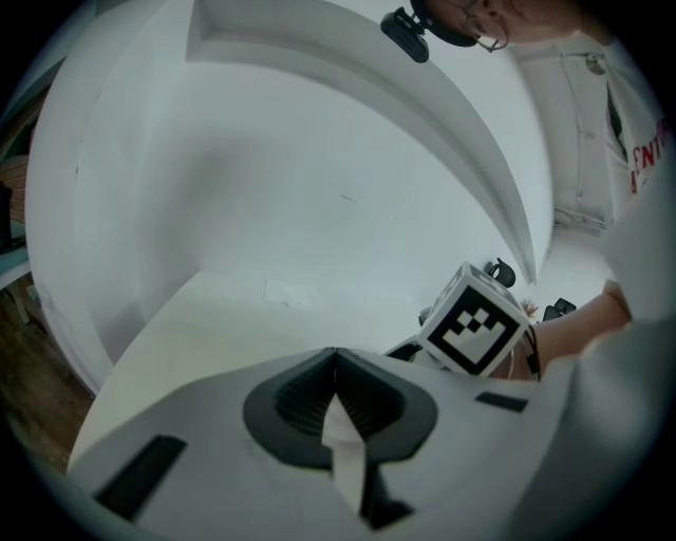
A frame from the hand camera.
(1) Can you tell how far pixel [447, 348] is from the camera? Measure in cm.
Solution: 8.7
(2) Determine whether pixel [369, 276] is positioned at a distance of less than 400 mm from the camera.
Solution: No
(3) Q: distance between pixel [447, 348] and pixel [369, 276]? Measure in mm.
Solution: 439
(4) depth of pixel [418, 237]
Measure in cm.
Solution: 54.1
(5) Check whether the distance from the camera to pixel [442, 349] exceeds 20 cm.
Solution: No
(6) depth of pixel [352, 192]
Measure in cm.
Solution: 40.6
